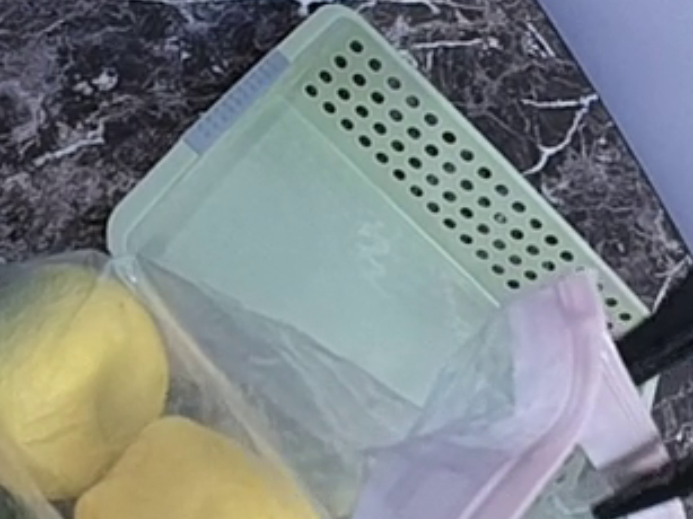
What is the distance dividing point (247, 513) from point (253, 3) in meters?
0.395

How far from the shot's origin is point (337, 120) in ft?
1.509

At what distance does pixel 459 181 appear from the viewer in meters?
0.452

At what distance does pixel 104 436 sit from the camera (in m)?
0.209

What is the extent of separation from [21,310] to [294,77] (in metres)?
0.268

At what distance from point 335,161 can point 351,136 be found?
0.060 ft

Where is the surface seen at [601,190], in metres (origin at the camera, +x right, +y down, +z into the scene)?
(0.216, -0.056, 0.630)

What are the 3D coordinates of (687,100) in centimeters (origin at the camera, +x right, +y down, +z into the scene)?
(33.4, -15.2, 69.7)

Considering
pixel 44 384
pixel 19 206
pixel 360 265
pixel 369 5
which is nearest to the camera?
pixel 44 384

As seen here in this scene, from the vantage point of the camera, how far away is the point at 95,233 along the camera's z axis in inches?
14.74

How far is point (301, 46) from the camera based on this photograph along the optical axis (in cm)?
38.0

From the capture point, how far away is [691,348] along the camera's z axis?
0.157m

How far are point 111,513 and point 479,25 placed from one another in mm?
540

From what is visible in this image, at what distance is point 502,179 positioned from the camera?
0.438m

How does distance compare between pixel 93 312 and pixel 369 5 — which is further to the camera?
pixel 369 5

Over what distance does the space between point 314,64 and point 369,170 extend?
7.5 centimetres

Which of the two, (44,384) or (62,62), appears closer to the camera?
(44,384)

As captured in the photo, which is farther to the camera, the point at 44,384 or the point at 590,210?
the point at 590,210

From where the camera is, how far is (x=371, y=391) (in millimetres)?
415

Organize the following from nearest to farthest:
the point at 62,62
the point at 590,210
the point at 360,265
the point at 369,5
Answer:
the point at 62,62 < the point at 360,265 < the point at 369,5 < the point at 590,210

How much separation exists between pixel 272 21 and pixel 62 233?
21.3 centimetres

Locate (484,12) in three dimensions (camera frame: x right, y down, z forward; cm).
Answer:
(11.8, -21.1, 63.4)

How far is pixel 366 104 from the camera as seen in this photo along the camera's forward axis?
44.5 centimetres
